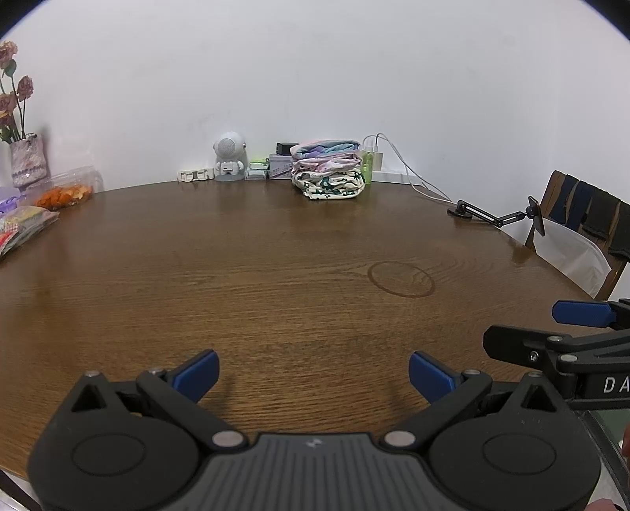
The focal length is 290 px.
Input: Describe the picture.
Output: A black gripper with blue fingertips faces a brown wooden table with a stack of folded fabric, a vase of flowers, packaged items and a small black arm-like stand near a white wall.
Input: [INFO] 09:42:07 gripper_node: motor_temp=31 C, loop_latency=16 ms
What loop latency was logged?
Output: The logged loop latency was 16 ms.
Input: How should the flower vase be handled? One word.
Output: Gently
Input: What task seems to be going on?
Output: No task is clearly underway, but the open gripper may be about to handle something on the table.
Input: What's the camera depth reading for the wooden table located at (276, 275)? [centimeters]
Output: 31.4 cm.
Input: Tell me the distance from the viewpoint to the point at (74, 350). [centimeters]
Output: 18.7 cm.
